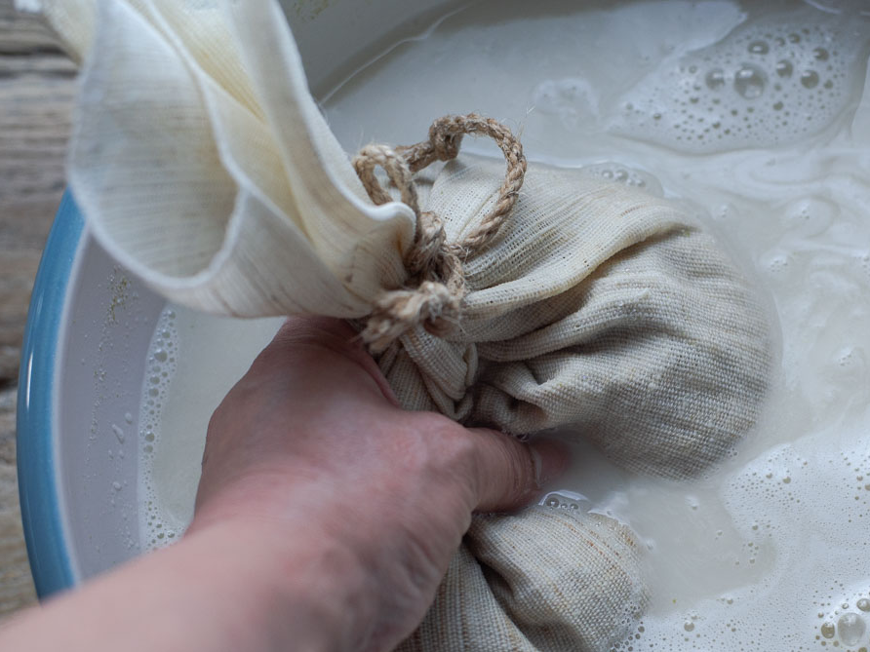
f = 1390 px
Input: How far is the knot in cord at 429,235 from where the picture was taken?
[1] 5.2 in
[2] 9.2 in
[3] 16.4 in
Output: 3
